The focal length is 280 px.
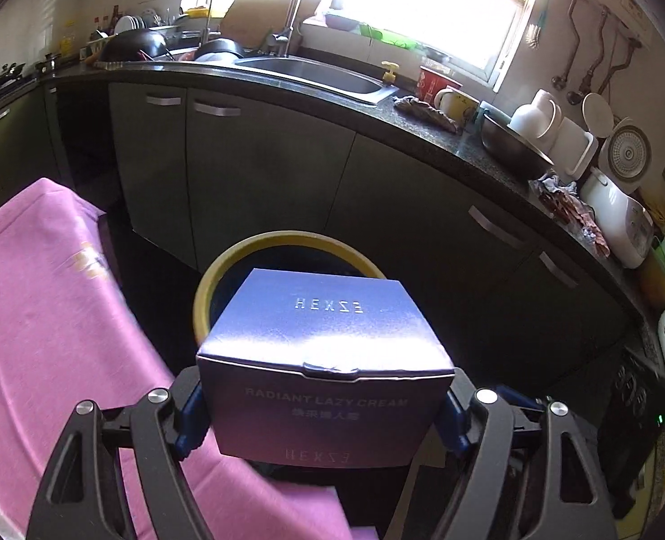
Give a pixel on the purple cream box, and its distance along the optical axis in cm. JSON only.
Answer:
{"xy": [324, 363], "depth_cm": 7.3}

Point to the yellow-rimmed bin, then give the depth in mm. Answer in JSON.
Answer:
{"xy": [234, 257], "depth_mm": 304}

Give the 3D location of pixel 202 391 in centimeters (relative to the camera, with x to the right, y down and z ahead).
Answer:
(-4.2, 3.9, 7.6)

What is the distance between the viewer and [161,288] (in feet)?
2.87

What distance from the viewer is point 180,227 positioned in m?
0.80

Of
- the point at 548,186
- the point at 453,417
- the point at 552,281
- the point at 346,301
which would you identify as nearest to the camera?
the point at 453,417

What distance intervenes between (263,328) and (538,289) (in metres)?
0.61

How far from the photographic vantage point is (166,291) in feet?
2.87

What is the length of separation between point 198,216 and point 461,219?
0.68 m

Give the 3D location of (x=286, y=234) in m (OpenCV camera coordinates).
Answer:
(-0.058, -0.045, 0.344)

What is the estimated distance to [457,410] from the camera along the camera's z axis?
0.07m

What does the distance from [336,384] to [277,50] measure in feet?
3.20

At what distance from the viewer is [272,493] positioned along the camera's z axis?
0.440 ft

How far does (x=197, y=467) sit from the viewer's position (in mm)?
128

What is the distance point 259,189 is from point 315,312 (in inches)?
21.50

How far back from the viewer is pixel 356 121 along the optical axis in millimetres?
411

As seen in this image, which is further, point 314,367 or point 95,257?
point 95,257

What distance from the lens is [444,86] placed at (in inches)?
22.69

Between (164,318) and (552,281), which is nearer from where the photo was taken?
(552,281)

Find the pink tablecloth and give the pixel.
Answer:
[41,291]
